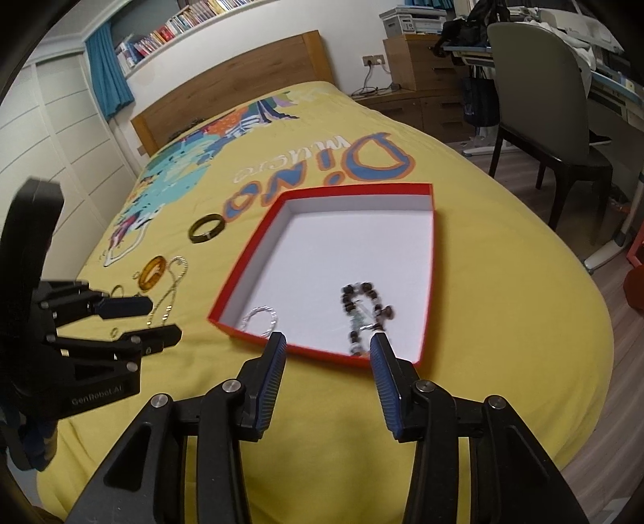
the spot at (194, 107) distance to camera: 132cm
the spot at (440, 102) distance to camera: 125cm
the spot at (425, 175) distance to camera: 34cm
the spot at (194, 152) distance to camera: 105cm
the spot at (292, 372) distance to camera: 20cm
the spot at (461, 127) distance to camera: 137cm
